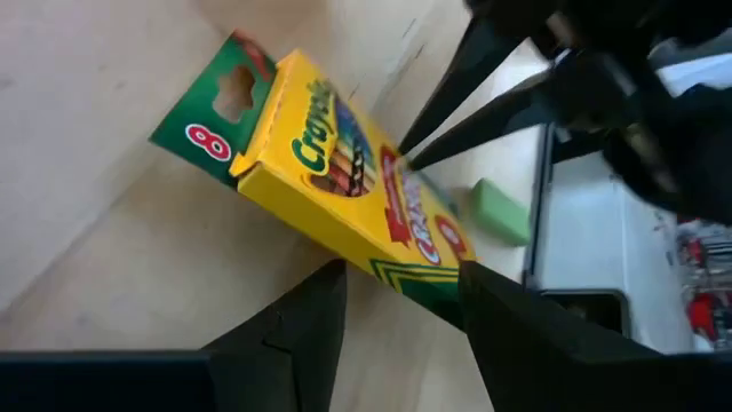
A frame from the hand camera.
If the robot picked up the yellow-and-green cardboard crayon box at [316, 165], it would carry it to the green eraser by moving it to the right in the frame.
best vertical move in the frame to get away from the yellow-and-green cardboard crayon box at [316, 165]: down
depth from camera, the green eraser vs the yellow-and-green cardboard crayon box at [316, 165]: farther
